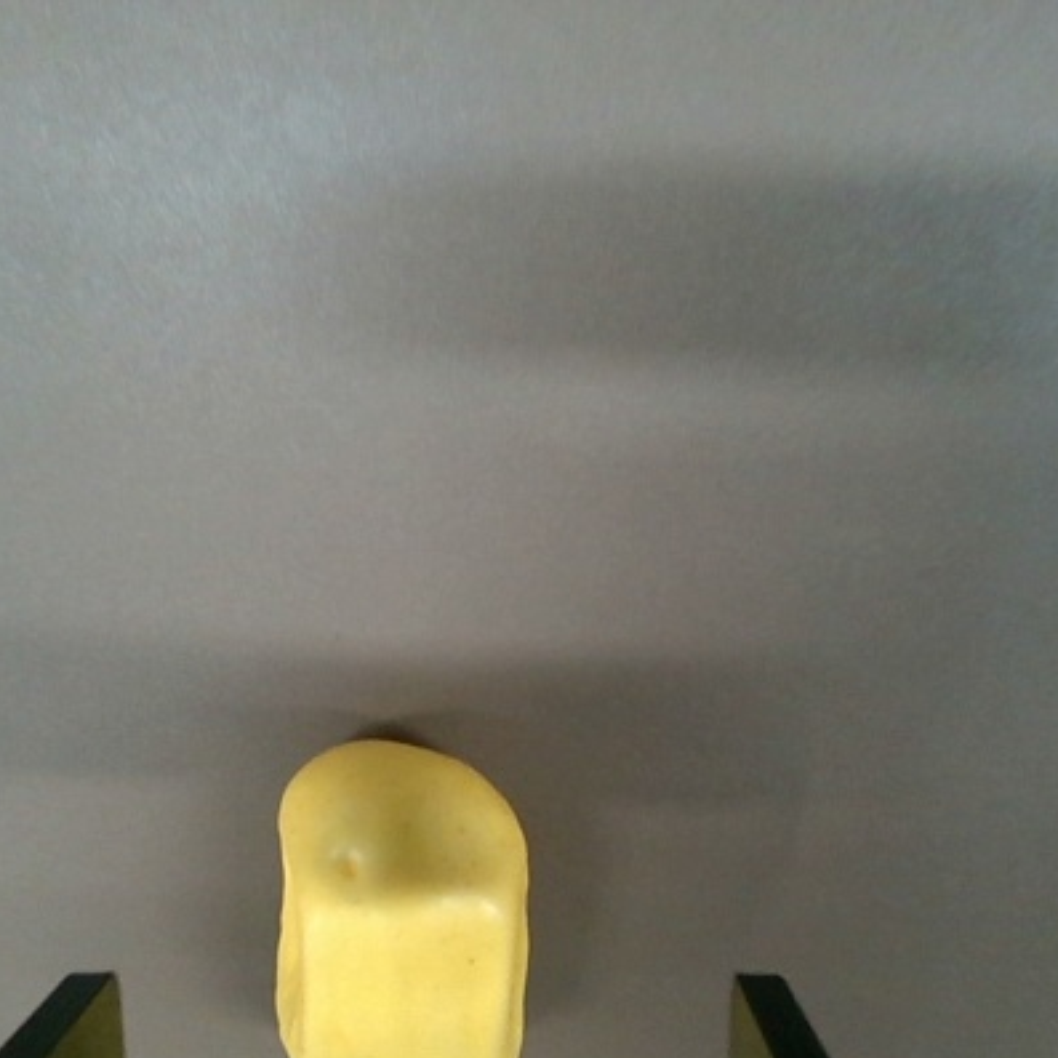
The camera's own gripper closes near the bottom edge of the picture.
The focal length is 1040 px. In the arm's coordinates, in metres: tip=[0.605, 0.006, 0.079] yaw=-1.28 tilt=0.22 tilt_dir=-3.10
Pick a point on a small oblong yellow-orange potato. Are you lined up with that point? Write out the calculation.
Small oblong yellow-orange potato: at (406, 846)
Where the gripper would land: (442, 956)
Offset right in the image: about -0.006 m
Offset up in the image: about 0.018 m
Image right, in the arm's axes = (cos(yaw), sin(yaw)) = (cos(-1.28), sin(-1.28)) = (0.287, -0.958)
Image up, in the arm's axes = (-sin(yaw), cos(yaw)) = (0.958, 0.287)
Move = offset right * image right + offset up * image up = -0.006 * (0.287, -0.958) + 0.018 * (0.958, 0.287) = (0.016, 0.011) m
New position = tip + move = (0.605, 0.006) + (0.016, 0.011) = (0.621, 0.017) m
Distance to move = sqrt(0.016^2 + 0.011^2) = 0.019 m
Lined up (within 0.02 m)? 0.019 < 0.02, so yes
